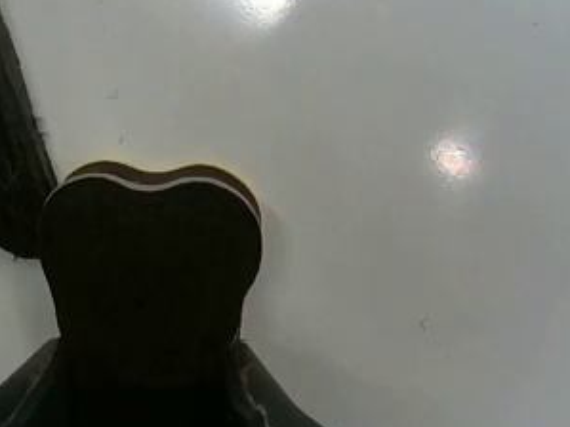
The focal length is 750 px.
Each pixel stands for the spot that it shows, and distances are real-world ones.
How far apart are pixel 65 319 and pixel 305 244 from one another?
5.0cm

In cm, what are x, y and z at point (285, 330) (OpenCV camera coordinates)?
(0.0, 2.4, 15.4)

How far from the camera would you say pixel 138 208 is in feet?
0.42

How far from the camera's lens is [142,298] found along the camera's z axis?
132 millimetres

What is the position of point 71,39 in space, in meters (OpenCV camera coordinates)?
(-0.043, -0.035, 0.147)

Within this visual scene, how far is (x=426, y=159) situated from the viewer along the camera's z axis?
15.2 centimetres

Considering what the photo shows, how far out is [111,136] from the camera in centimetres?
14.9

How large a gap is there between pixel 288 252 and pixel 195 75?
4.0 cm

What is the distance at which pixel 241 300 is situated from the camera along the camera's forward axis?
134 mm

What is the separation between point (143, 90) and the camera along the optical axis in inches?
5.85

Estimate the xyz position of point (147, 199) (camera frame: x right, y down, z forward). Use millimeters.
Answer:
(-24, -2, 128)

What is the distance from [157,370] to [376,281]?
0.05m

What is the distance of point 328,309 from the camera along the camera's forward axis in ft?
0.51

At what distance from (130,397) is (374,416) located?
0.05m

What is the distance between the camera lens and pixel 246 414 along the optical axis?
105 mm

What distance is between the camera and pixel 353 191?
0.15 meters

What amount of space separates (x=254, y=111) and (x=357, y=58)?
2.2cm

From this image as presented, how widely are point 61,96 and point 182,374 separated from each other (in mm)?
61
